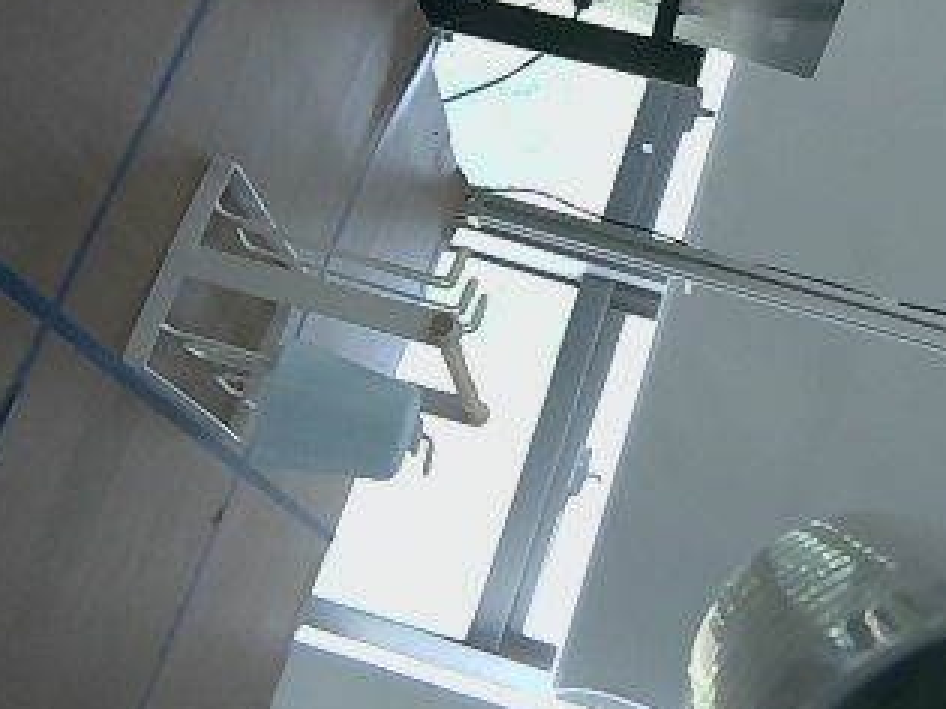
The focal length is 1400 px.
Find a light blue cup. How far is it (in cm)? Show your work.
Location: (337, 416)
Edge pixels: (262, 400), (415, 435)
Size in pixels = √((415 - 262)² + (435 - 400)²) = 157 px
Physical size ≈ 9.0 cm
Distance from the camera = focal length · physical size / size in pixels = 1400 · 9.0 / 157 = 80.3 cm
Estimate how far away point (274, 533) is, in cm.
120.0
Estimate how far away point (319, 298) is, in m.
0.80
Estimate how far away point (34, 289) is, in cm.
66.7
